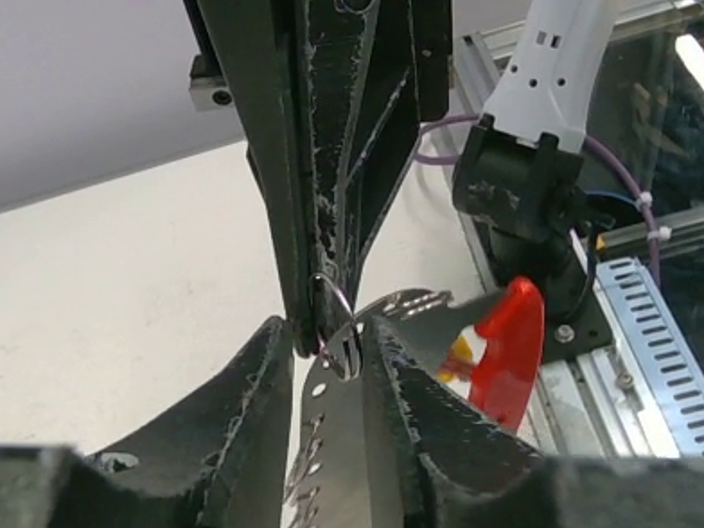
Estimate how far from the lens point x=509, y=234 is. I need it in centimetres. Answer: Depth: 52 cm.
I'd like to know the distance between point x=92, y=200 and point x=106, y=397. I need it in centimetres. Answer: roughly 25 cm
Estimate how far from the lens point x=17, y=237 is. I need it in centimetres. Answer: Point x=17, y=237 sits about 75 cm away.
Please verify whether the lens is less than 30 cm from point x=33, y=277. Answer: Nope.
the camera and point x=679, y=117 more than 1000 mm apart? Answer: Nope.
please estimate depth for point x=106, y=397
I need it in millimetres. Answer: Roughly 610 mm from the viewpoint.
